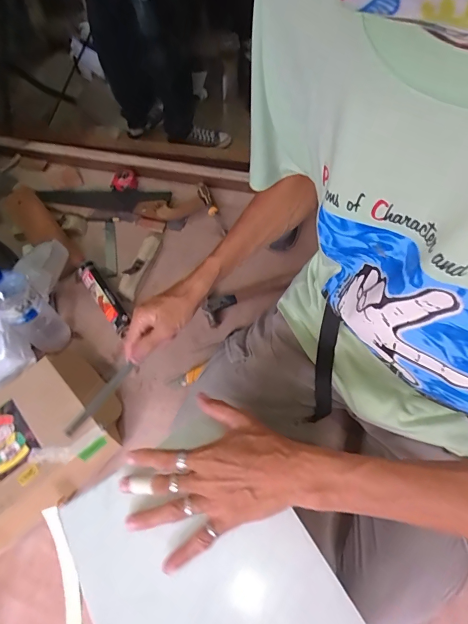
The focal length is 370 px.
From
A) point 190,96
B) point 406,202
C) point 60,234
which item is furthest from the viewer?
point 190,96

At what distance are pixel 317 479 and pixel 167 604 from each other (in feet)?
0.57

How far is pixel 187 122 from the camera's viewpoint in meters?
1.60

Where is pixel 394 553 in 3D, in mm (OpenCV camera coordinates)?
(218, 328, 496)

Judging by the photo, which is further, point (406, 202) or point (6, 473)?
point (6, 473)

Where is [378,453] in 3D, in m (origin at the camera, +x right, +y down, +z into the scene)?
(0.214, 0.209, 0.543)

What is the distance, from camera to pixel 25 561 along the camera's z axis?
62.9 centimetres

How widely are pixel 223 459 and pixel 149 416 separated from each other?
0.45 metres

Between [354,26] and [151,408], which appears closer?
[354,26]

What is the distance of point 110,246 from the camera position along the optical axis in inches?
39.38

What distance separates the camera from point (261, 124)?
1.250ft

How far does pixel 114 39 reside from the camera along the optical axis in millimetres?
1451

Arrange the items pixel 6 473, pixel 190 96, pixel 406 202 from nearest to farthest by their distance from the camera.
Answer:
1. pixel 406 202
2. pixel 6 473
3. pixel 190 96

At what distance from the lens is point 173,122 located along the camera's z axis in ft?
5.07

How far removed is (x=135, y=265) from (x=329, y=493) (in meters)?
0.74

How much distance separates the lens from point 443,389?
315 mm

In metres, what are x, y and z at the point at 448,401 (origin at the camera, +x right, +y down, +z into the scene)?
(0.190, 0.080, 0.325)

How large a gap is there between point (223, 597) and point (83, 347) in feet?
2.06

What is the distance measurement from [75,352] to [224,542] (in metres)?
0.60

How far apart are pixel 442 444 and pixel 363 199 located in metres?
0.37

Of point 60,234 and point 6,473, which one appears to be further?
point 60,234

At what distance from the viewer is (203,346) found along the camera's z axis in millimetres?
854

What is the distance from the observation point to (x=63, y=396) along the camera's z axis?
725 mm
